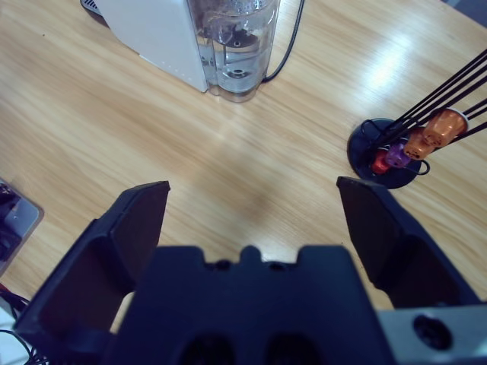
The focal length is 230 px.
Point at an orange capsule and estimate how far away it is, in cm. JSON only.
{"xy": [449, 123], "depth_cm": 20.5}
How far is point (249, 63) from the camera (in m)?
0.279
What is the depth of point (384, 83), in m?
0.370
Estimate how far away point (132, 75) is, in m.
0.353
